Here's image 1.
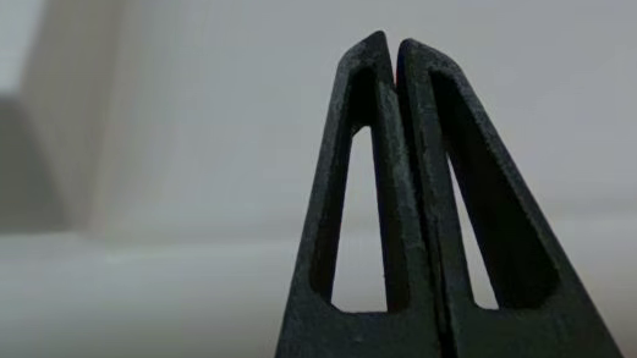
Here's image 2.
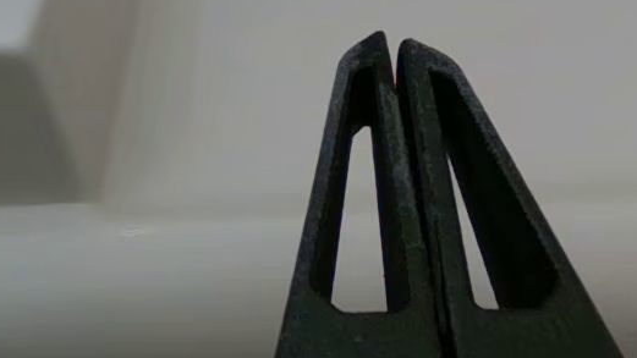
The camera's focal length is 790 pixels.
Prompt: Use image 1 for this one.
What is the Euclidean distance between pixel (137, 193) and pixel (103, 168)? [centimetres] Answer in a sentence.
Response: The real-world distance between pixel (137, 193) and pixel (103, 168) is approximately 1.7cm.

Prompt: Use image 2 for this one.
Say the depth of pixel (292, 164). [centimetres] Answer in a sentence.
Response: Along the camera's viewing axis, pixel (292, 164) is 22.4cm out.

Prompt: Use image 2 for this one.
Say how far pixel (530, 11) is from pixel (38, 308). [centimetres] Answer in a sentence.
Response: The segment joining pixel (530, 11) and pixel (38, 308) has a length of 17.9cm.

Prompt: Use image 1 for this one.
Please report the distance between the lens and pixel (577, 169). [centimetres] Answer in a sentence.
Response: Looking through the camera, pixel (577, 169) is about 24.4cm away.

